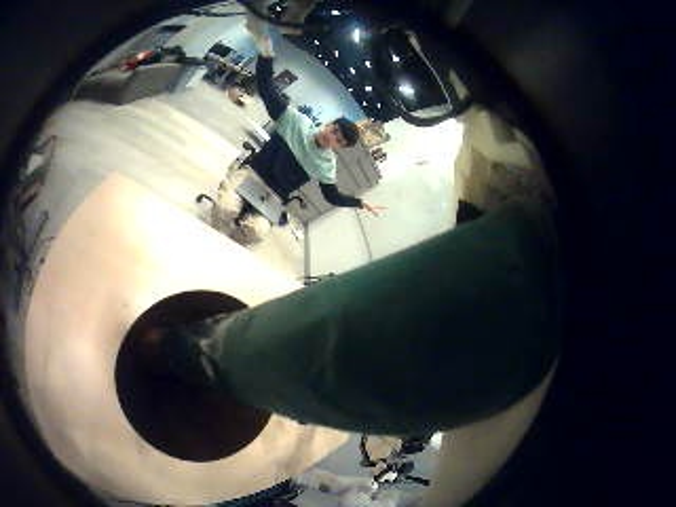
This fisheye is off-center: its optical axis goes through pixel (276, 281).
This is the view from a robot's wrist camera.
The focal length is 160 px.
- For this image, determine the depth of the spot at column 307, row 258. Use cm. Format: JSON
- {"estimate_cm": 210.5}
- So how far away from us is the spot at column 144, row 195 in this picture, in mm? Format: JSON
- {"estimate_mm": 275}
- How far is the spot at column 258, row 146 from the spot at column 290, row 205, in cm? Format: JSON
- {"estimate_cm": 126.6}
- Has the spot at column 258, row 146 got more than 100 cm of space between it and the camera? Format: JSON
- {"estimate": true}
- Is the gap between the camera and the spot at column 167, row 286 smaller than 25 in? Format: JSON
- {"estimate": true}
